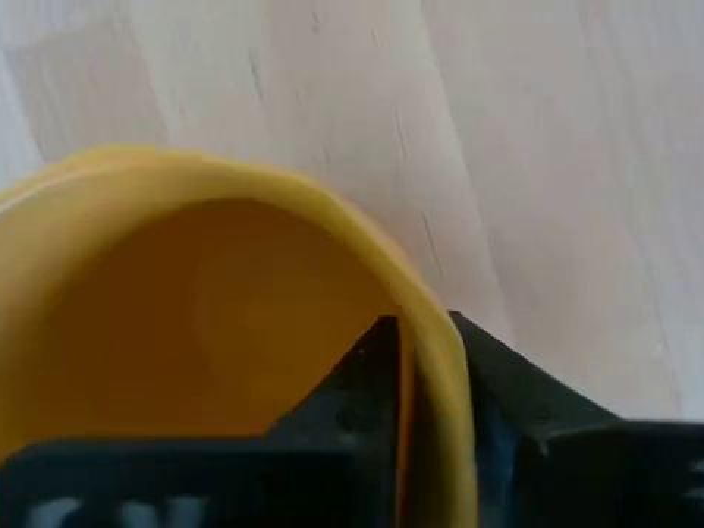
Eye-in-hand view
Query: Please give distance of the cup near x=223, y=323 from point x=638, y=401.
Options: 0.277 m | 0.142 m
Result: 0.142 m
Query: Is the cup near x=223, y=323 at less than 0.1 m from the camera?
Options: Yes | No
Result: No
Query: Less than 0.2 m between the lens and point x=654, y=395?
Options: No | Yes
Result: Yes
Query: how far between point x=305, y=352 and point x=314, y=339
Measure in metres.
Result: 0.006 m
